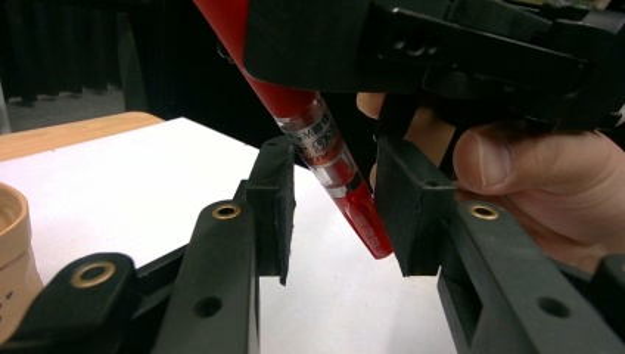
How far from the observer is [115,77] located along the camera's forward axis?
2297 millimetres

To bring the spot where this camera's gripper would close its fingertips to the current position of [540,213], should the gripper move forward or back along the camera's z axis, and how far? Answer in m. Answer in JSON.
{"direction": "forward", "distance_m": 0.022}

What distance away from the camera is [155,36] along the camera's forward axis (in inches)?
47.21

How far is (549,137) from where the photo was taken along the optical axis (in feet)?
0.311

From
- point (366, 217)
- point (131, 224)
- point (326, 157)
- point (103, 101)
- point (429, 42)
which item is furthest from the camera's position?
point (103, 101)

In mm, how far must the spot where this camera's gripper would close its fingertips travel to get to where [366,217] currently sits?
25

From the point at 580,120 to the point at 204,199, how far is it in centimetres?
31.6

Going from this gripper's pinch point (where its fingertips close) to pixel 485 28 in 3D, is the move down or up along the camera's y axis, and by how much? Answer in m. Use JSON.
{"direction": "up", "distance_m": 0.027}

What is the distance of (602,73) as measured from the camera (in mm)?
84

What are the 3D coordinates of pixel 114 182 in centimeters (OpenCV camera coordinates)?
(-20.5, 0.5, 33.0)

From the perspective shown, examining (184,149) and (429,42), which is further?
(184,149)

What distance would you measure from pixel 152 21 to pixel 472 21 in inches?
55.24

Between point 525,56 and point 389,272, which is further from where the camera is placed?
point 389,272

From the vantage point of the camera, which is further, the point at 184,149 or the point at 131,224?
the point at 184,149

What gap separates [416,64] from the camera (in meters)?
0.064

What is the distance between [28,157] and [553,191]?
445mm

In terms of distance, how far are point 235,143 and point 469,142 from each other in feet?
1.384

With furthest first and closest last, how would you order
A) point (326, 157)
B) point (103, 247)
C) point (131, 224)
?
point (131, 224)
point (103, 247)
point (326, 157)

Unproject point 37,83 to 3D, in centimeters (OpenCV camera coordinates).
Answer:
(-162.3, -55.7, 187.6)

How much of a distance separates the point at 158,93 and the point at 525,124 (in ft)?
4.640

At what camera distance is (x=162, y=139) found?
43.9 centimetres

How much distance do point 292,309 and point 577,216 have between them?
0.188 meters

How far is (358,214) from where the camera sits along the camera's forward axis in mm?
111

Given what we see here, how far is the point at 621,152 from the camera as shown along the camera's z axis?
0.115 meters

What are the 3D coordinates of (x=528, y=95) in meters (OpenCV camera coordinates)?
(0.052, -0.020, 0.077)

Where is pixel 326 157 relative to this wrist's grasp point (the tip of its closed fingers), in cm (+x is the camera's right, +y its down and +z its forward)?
(-0.1, -0.1, -1.6)

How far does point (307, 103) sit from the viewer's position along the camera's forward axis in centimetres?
7.5
